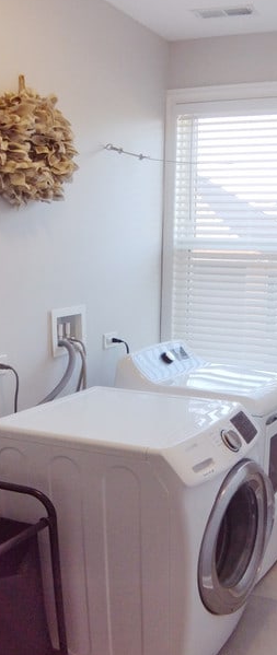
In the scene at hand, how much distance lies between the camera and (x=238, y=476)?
225cm

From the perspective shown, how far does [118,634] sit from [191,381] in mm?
1109

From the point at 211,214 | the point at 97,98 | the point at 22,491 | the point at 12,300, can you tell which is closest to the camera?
the point at 22,491

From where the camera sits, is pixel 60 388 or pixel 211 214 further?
pixel 211 214

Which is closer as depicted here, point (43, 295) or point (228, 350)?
point (43, 295)

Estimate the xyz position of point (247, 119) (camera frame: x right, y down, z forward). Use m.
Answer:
(0.53, -0.99, 3.54)

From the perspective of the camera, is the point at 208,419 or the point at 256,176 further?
the point at 256,176

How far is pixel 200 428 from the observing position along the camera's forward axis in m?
2.23

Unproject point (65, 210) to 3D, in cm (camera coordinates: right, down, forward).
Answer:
(-29, -46, 290)

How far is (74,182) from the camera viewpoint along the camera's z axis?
2.96 m

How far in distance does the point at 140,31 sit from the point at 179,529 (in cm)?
236

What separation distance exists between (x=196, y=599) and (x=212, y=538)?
19cm

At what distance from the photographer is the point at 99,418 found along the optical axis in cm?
236

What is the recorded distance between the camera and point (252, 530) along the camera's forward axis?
2480mm

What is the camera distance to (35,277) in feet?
8.99

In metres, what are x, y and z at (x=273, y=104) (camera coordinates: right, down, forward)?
(0.63, -1.04, 3.46)

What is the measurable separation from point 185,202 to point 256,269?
512mm

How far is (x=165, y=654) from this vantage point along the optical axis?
2127mm

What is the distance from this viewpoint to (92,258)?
10.2ft

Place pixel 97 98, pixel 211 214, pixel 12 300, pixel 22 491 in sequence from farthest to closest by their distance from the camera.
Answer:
pixel 211 214, pixel 97 98, pixel 12 300, pixel 22 491

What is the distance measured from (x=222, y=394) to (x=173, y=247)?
1.23 metres

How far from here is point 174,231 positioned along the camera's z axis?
12.3 ft

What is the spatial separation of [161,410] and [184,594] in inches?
25.2
